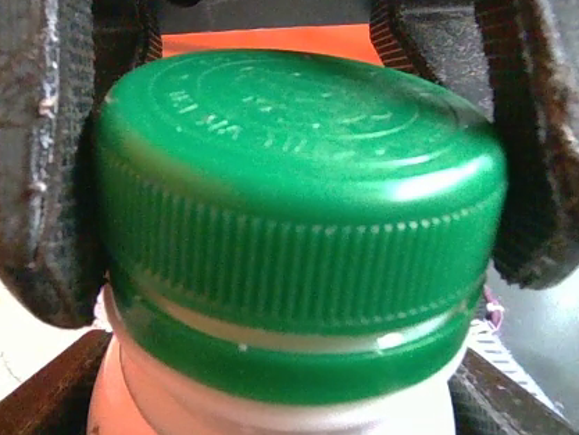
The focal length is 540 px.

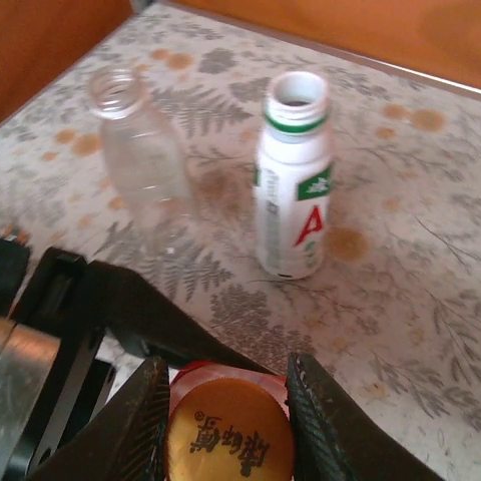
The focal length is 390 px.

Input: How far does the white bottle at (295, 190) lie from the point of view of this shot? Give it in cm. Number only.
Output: 27
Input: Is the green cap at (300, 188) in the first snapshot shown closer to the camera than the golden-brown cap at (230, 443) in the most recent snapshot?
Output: yes
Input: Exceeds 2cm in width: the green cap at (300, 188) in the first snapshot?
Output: yes
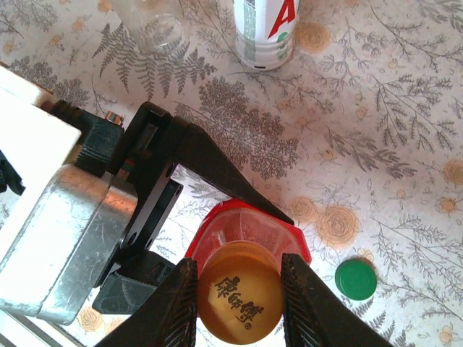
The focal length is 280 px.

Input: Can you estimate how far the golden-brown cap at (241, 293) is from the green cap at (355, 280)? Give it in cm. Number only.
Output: 25
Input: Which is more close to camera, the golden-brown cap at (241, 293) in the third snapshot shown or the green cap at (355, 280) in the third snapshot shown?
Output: golden-brown cap
